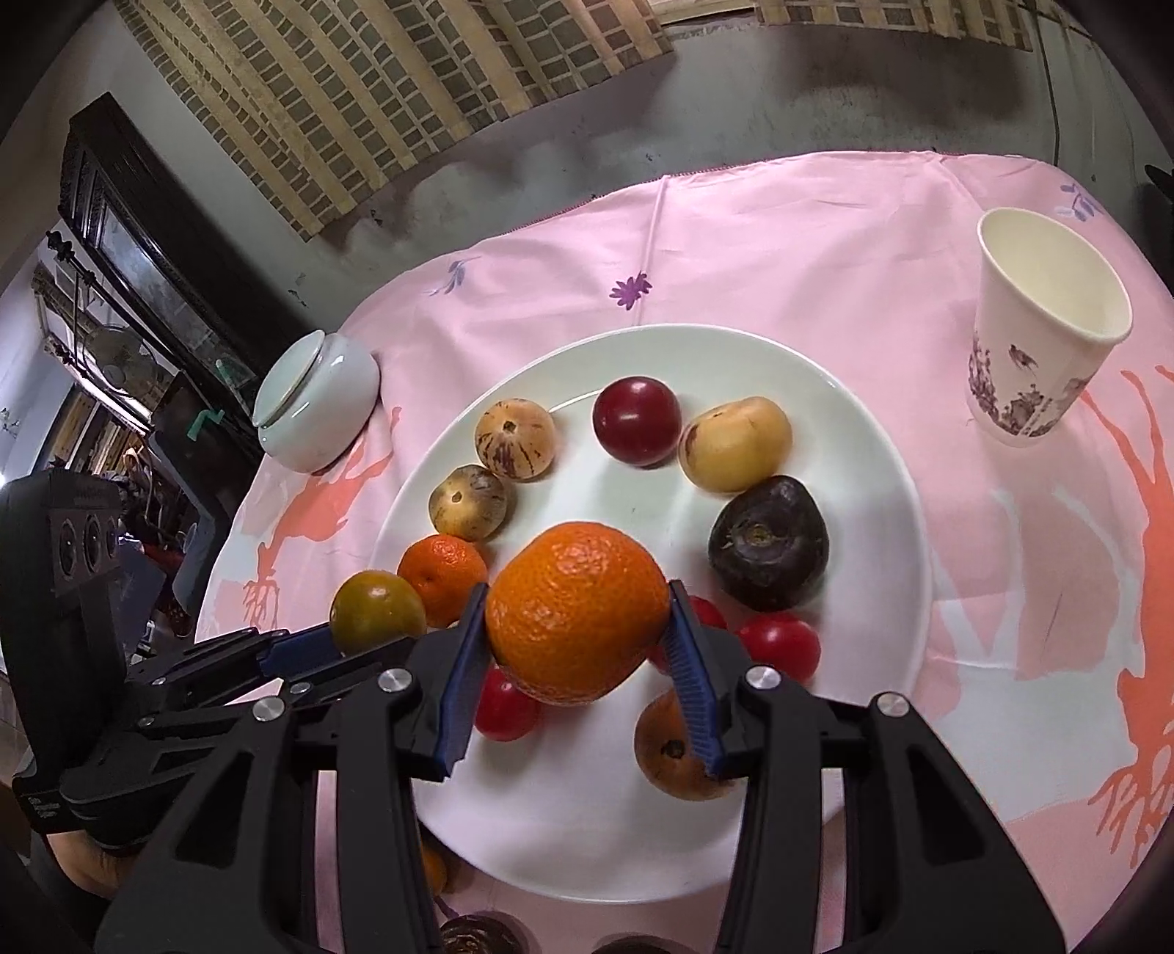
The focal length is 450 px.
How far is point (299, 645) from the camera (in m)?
0.147
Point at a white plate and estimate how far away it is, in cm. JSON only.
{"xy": [556, 813], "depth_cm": 14.7}
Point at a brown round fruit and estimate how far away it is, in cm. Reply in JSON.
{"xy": [666, 759], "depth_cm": 11.9}
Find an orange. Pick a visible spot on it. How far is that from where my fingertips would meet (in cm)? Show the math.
Where the fingertips would meet: pixel (585, 604), depth: about 12.9 cm
Orange: pixel (577, 610), depth: about 9.3 cm
Ahead = object depth - fingertip depth = 9.3 - 12.9 = -3.6 cm
Right of the fingertips: about -0.2 cm
Down from the fingertips: about -0.9 cm
Straight-line distance = sqrt(ahead^2 + right^2 + down^2) = sqrt((-3.6)^2 + (-0.2)^2 + (-0.9)^2) = 3.7 cm
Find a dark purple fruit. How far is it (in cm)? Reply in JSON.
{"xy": [768, 541], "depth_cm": 14.8}
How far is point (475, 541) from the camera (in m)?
0.227
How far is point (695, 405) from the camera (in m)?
0.213
